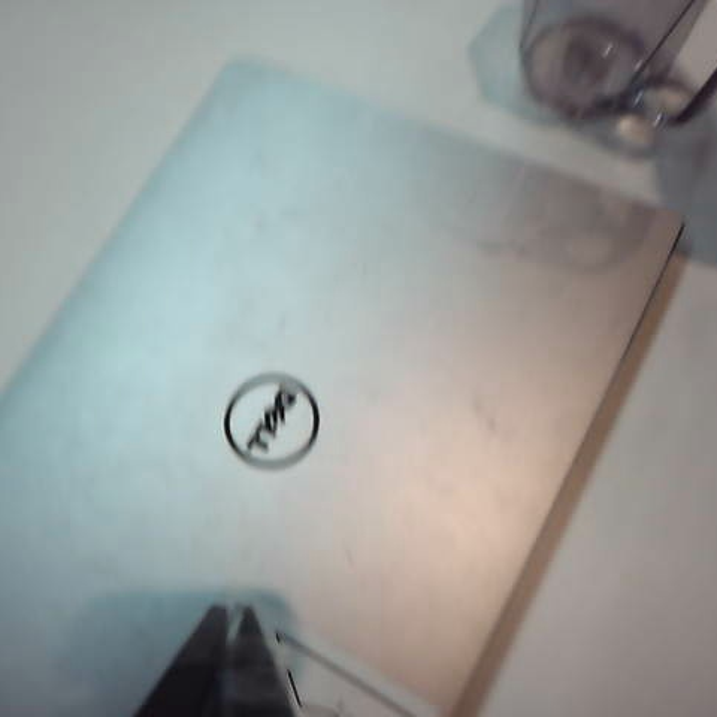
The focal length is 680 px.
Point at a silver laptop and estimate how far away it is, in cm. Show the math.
Pixel: (306, 402)
Edges: (42, 337), (522, 565)
Apparent span = sqrt((522 - 42)^2 + (565 - 337)^2) = 531 px
Real span ≈ 22.3 cm
Depth = focal length * real span / apparent span = 680 * 22.3 / 531 = 28.6 cm
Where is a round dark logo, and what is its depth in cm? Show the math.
Pixel: (274, 411)
Edges: (224, 421), (318, 421)
Apparent span = 318 - 224 = 94 px
Real span ≈ 4.0 cm
Depth = focal length * real span / apparent span = 680 * 4.0 / 94 = 28.9 cm
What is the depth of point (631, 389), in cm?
29.0
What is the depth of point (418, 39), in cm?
35.7
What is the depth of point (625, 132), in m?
0.327
